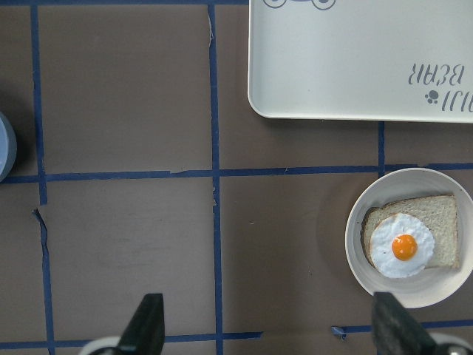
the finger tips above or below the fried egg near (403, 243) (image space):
Below.
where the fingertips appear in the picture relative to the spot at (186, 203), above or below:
Below.
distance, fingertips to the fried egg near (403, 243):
15 inches.
